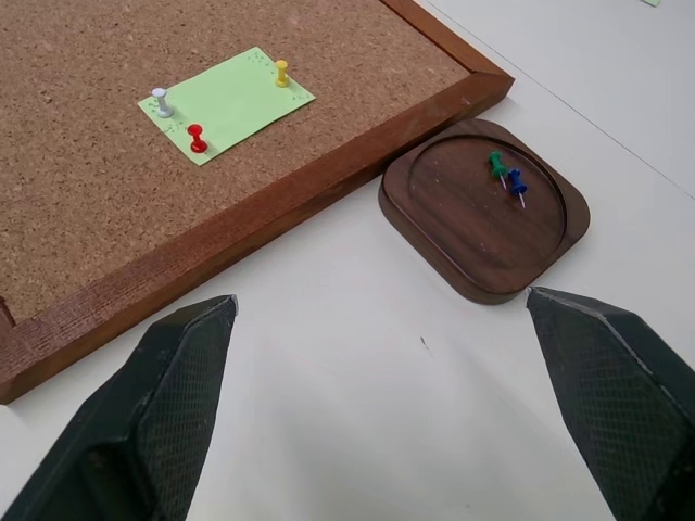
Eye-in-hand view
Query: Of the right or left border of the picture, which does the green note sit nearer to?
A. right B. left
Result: B. left
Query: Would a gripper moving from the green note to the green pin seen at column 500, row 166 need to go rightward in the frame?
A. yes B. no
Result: A. yes
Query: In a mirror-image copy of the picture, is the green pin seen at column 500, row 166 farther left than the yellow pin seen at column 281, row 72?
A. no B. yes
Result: B. yes
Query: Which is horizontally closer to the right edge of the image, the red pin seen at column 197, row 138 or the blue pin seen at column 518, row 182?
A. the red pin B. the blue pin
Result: B. the blue pin
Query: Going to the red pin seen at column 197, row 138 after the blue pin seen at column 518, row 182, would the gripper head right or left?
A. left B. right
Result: A. left
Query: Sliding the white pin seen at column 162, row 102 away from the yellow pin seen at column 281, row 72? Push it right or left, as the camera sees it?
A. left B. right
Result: A. left
